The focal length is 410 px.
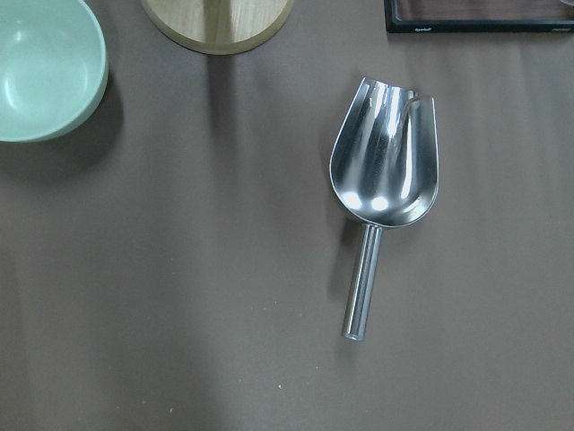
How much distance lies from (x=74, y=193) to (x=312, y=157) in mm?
216

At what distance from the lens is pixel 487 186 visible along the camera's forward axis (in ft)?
1.325

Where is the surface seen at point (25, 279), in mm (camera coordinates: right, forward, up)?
(-227, 358, -57)

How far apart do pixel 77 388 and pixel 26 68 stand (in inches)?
11.08

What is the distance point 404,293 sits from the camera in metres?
0.389

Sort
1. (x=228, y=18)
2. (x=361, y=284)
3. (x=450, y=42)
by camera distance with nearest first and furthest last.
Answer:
(x=361, y=284), (x=228, y=18), (x=450, y=42)

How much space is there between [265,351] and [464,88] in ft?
1.039

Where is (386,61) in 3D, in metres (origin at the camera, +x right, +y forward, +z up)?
(0.095, 0.403, 0.148)

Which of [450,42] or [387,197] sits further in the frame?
[450,42]

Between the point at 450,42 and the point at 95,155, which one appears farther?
the point at 450,42

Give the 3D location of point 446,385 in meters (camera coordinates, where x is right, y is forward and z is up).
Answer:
(0.147, 0.386, -0.160)

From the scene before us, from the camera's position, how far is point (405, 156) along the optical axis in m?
0.374

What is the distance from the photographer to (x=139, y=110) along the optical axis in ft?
1.239

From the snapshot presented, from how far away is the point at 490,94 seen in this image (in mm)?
411

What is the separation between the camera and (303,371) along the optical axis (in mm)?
375

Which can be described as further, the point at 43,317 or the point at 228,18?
the point at 228,18

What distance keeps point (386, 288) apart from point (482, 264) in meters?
0.098

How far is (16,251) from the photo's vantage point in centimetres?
35.9

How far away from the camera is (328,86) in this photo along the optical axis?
0.396m

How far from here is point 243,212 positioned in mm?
380

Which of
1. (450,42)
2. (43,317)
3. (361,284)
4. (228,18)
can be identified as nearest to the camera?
(361,284)

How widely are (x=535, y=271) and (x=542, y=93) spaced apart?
178 mm

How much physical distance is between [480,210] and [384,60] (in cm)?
17.3
